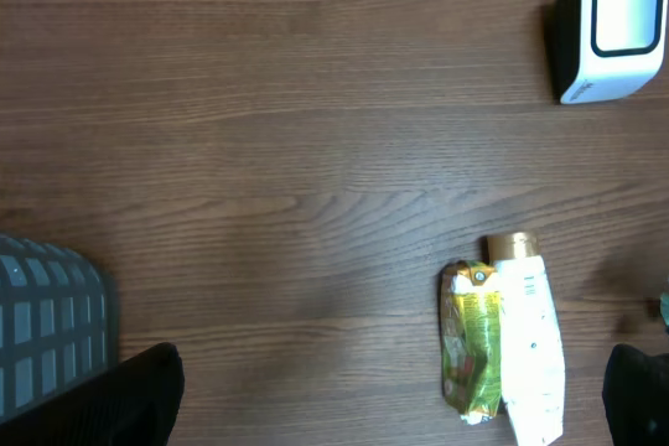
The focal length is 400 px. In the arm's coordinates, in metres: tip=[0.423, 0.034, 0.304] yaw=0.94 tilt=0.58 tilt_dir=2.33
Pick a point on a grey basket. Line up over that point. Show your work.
Grey basket: pixel (53, 315)
Going straight down, the gripper lands at: (351, 292)
Error right in the picture ≈ -0.211 m
Error up in the picture ≈ -0.011 m
Picture right, in the arm's axes = (cos(yaw), sin(yaw)) = (cos(0.94), sin(0.94)) = (0.590, 0.808)
Picture up, in the arm's axes = (-sin(yaw), cos(yaw)) = (-0.808, 0.590)
Move = error right × picture right + error up × picture up = -0.211 × (0.590, 0.808) + (-0.011) × (-0.808, 0.590) = (-0.116, -0.177) m
Goal = tip + move = (0.423, 0.034) + (-0.116, -0.177) = (0.307, -0.143) m
Length of the move = √((-0.116)² + (-0.177)²) = 0.212 m
Lined up before moving (within 0.02 m)? 0.212 ≥ 0.02, so no
